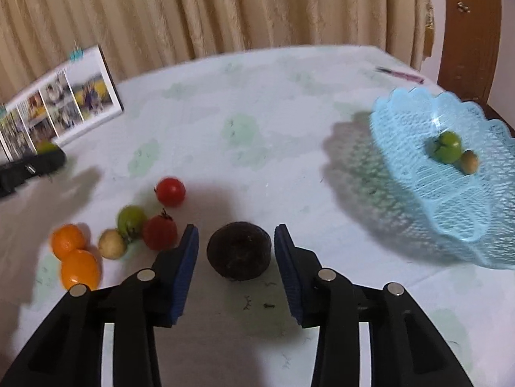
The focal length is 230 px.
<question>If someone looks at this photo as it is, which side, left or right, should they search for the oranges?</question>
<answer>Left.</answer>
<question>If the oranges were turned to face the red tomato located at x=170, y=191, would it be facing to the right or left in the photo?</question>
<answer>Right.</answer>
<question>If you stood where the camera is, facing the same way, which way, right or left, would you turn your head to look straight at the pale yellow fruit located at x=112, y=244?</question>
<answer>Left.</answer>
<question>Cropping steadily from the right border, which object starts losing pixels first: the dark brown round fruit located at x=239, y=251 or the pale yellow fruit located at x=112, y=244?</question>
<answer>The dark brown round fruit.</answer>
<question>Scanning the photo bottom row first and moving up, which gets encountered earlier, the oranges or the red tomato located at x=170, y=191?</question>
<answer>The oranges.</answer>
